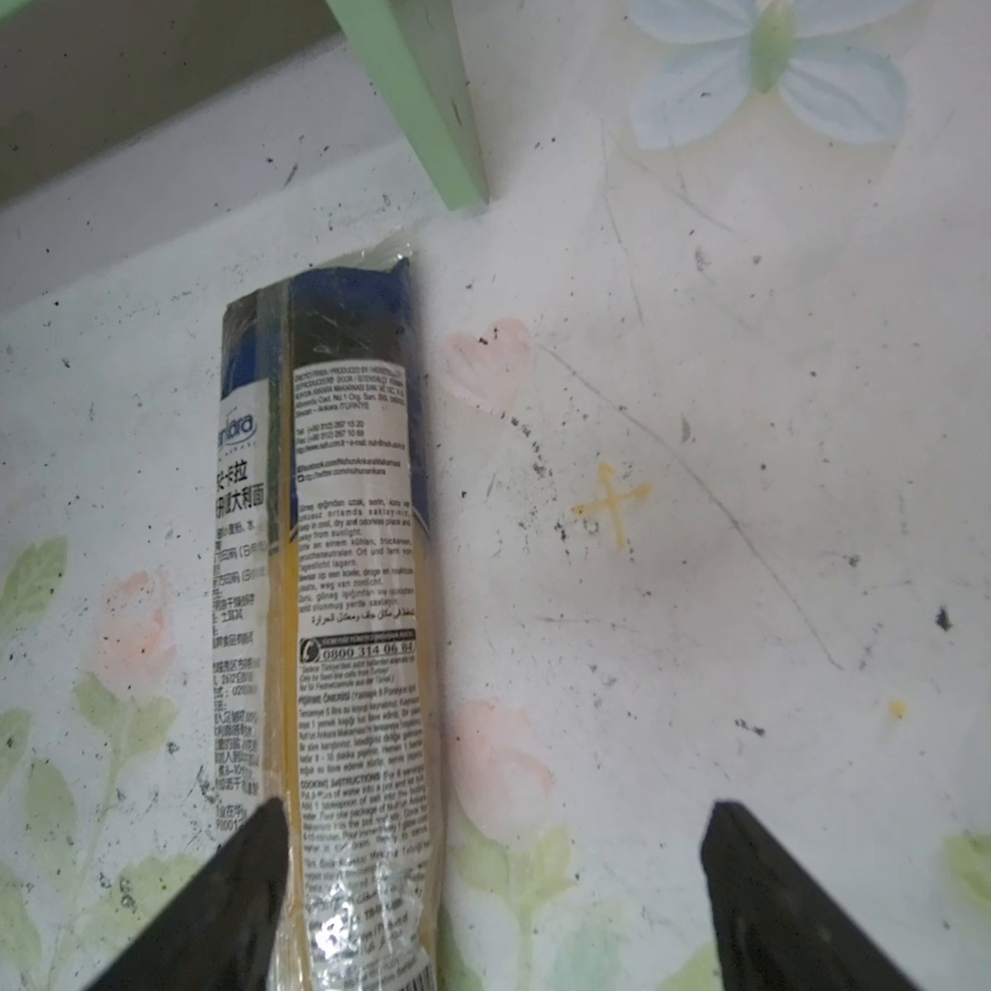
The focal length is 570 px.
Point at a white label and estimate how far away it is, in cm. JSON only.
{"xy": [363, 771], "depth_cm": 16.5}
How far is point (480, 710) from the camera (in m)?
0.19
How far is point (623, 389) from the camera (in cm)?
19.0
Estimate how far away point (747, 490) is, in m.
0.17
